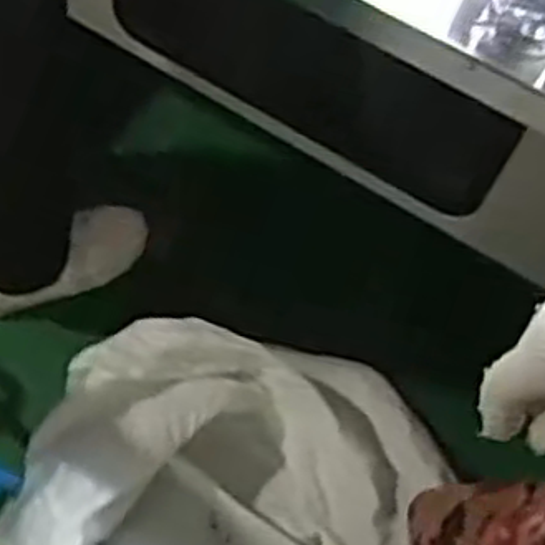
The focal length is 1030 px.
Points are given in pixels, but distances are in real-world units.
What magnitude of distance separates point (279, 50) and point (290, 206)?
1.263 ft

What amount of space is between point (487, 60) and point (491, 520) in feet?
1.408

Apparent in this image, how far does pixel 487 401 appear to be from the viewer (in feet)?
1.849

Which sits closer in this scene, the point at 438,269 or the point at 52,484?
the point at 52,484

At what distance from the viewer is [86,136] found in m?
1.397

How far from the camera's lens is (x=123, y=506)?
1.195 meters

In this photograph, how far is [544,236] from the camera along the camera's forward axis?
1091 millimetres

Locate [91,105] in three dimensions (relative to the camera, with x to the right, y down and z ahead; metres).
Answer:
(-0.242, -0.225, 1.368)

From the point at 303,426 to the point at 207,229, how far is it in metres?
0.376

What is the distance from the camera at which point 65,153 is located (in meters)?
1.399

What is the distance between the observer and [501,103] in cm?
76.7

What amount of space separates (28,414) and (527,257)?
2.183 ft

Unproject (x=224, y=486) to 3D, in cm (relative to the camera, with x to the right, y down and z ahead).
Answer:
(-6.0, 26.5, 128.5)

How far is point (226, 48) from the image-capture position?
1.183m

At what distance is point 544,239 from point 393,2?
286mm

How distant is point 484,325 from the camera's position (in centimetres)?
159.6

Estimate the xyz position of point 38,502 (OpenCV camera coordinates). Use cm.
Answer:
(-26.8, 26.5, 116.5)

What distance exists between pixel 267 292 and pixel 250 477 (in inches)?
13.66

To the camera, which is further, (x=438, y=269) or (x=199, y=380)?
(x=438, y=269)

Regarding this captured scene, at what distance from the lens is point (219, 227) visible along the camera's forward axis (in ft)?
5.007

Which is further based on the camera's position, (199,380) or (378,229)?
(378,229)
